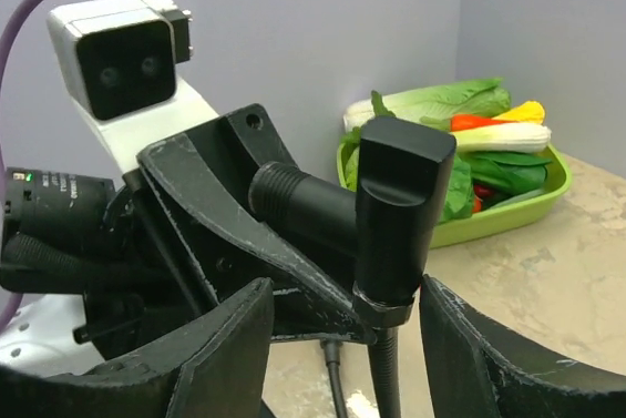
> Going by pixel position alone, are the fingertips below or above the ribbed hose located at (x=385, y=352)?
Above
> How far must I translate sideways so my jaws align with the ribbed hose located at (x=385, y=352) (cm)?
Right 1.6 centimeters
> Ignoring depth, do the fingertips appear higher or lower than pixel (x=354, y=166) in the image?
Lower
